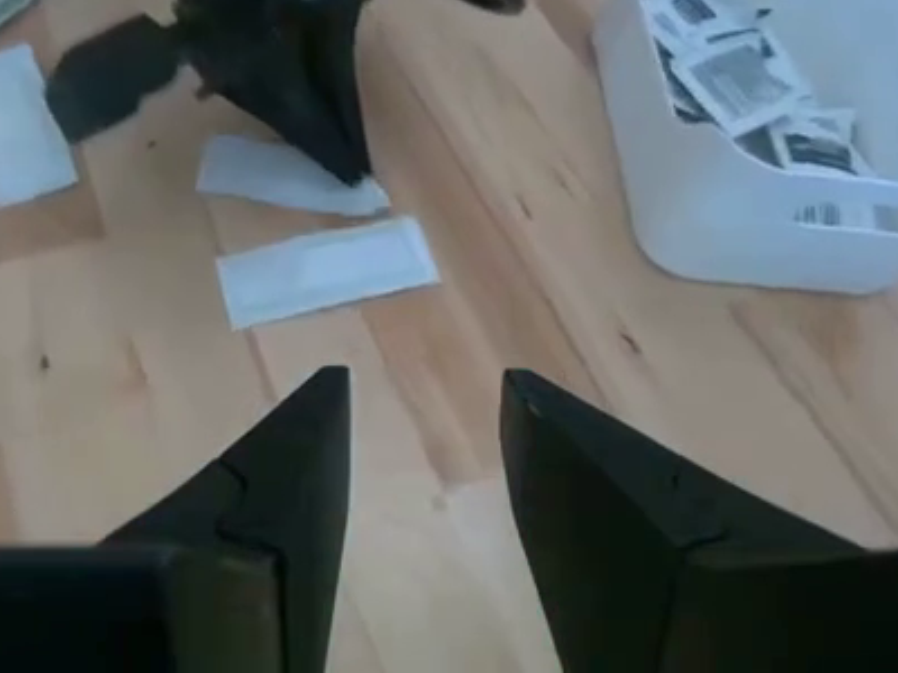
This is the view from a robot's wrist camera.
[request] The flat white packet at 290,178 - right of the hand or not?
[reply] No
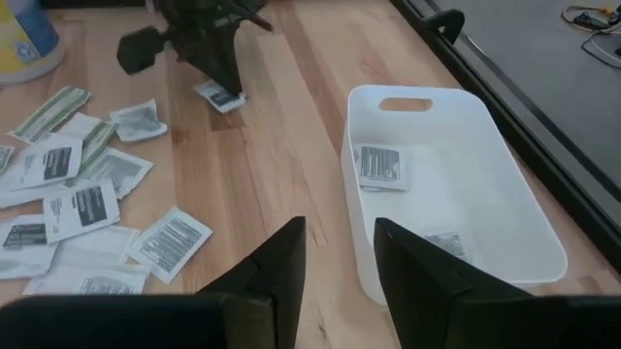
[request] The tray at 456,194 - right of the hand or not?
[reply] Yes
